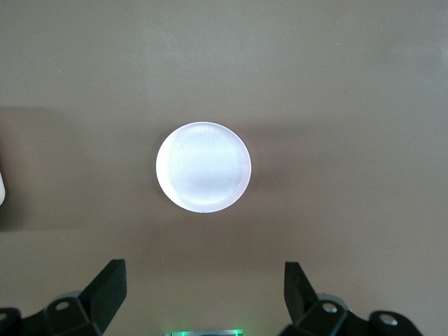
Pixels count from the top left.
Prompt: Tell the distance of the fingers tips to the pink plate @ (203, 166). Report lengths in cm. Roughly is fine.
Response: 39

